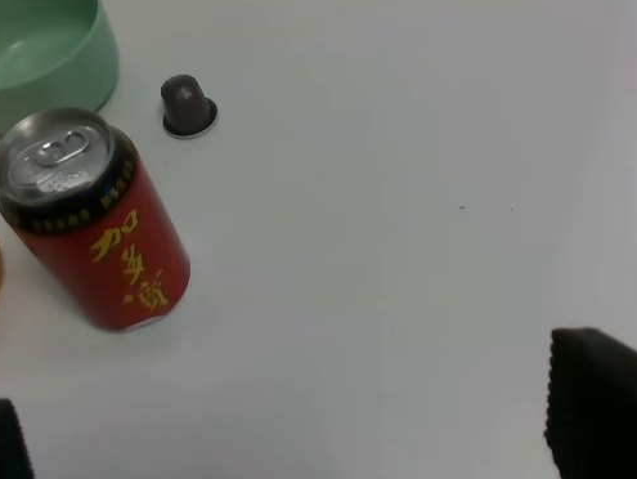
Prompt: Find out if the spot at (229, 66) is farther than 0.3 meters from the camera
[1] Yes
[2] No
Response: 1

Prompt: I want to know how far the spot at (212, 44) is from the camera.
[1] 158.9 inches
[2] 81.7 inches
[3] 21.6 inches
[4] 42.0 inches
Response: 3

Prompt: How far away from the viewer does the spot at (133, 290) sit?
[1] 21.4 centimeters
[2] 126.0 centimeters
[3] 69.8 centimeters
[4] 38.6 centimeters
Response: 4

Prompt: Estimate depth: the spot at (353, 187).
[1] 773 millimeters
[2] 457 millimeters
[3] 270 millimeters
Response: 2

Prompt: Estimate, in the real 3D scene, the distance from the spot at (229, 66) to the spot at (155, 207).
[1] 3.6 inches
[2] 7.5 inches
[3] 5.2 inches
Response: 2

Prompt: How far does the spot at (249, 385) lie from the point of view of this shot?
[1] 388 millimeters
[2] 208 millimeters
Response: 1

